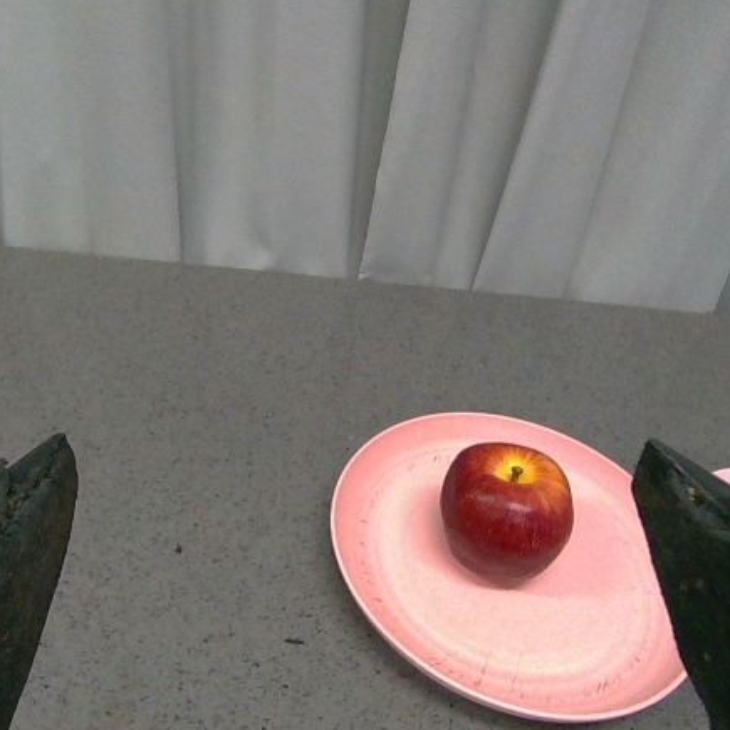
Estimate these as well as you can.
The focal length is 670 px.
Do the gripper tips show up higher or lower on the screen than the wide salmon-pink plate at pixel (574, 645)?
Higher.
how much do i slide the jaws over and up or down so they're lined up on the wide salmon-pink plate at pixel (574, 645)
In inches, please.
Right by 6.1 inches; down by 10.9 inches.
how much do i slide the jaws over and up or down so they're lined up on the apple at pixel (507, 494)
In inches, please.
Right by 4.6 inches; down by 8.0 inches.
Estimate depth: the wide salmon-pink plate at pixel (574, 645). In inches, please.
15.0 inches.
